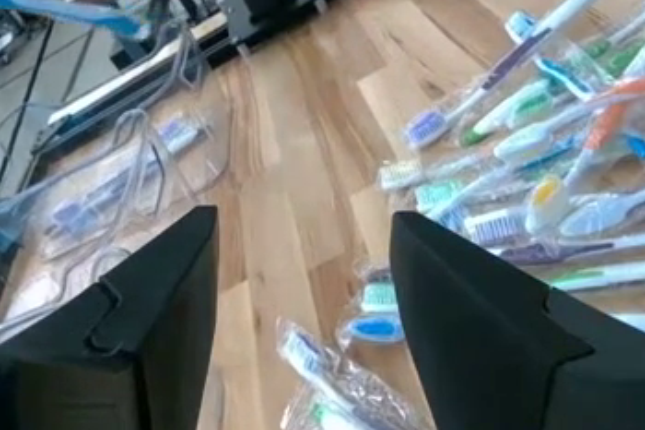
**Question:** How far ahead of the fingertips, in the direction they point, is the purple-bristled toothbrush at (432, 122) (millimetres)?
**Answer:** Around 317 mm to go.

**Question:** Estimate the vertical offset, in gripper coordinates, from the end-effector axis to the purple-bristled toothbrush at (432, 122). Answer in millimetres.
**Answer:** It's 81 mm down.

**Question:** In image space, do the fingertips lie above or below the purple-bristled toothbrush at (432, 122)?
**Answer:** In the 2D image, the fingertips are below the purple-bristled toothbrush at (432, 122).

